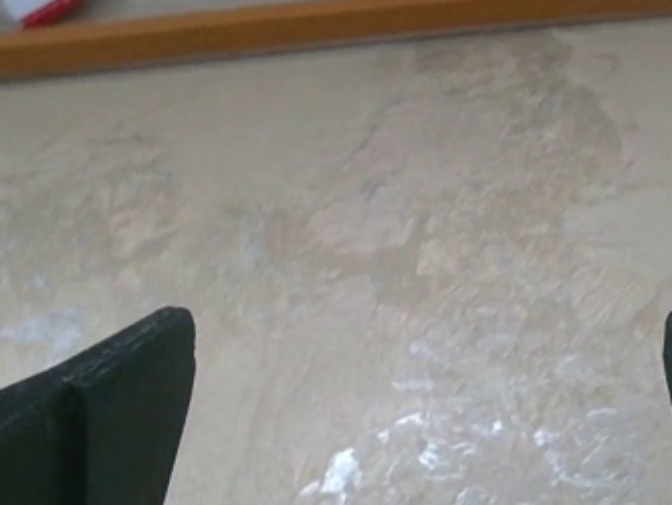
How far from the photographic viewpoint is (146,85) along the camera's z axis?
380mm

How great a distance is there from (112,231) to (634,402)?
213 millimetres

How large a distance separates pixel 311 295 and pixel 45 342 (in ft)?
0.325

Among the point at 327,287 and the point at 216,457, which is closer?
the point at 216,457

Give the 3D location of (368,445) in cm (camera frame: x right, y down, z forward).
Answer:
(1.1, 6.4, 26.7)

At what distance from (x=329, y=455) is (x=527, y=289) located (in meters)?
0.095

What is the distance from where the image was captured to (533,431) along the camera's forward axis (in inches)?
10.32

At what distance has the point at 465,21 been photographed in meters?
0.366

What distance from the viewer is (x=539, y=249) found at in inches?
11.90

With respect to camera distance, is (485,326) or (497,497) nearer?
(497,497)

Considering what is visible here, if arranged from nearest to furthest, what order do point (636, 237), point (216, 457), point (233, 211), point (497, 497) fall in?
point (497, 497)
point (216, 457)
point (636, 237)
point (233, 211)

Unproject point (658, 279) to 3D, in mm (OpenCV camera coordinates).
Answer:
(122, 10, 288)

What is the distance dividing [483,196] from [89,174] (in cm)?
16.8

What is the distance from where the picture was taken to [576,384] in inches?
10.59

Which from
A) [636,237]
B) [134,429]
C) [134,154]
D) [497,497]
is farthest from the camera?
[134,154]

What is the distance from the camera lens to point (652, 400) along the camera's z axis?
0.859 feet

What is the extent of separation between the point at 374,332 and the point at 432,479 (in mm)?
59

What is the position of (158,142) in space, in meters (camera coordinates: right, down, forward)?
(-0.077, -0.048, 0.358)

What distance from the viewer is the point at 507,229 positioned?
1.017 ft

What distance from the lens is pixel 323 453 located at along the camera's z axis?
0.268 metres

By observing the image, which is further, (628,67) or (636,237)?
(628,67)

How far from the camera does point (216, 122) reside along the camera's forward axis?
361 mm

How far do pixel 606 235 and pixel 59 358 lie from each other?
0.211 m
